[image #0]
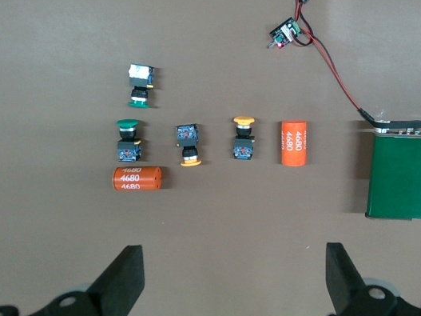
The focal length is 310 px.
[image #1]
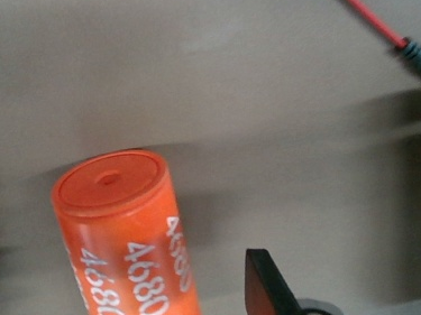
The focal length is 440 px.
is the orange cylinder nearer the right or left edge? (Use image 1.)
left
